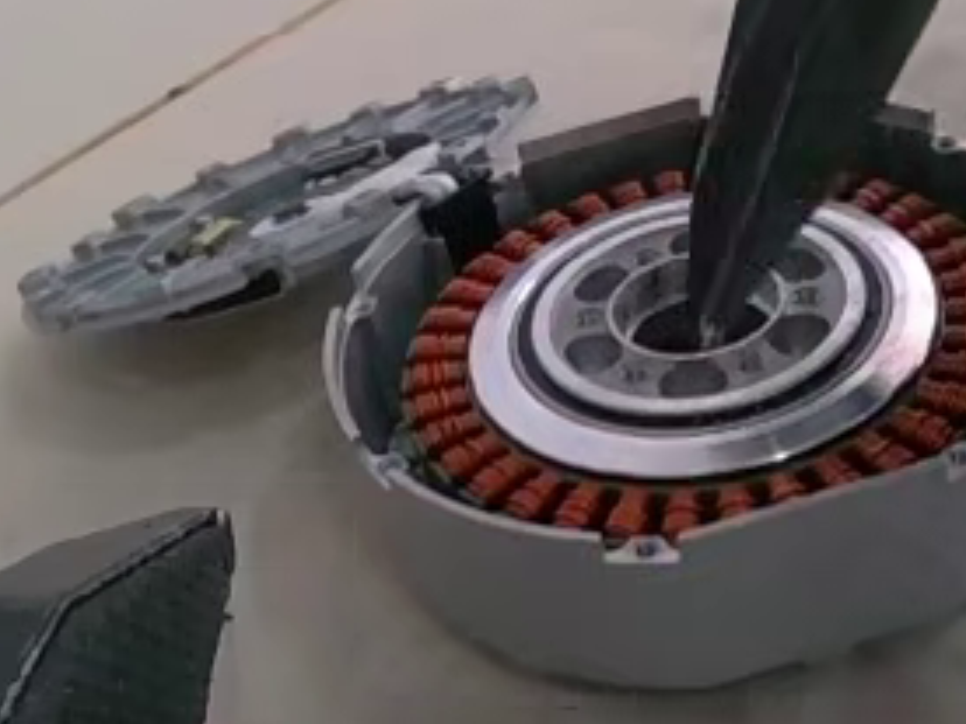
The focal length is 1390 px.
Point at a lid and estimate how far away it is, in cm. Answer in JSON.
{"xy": [250, 211], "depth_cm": 23.2}
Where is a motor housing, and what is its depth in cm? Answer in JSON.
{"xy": [708, 421], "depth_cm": 15.7}
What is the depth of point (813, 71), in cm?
14.4
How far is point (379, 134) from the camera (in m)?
0.239
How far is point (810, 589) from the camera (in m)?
0.145
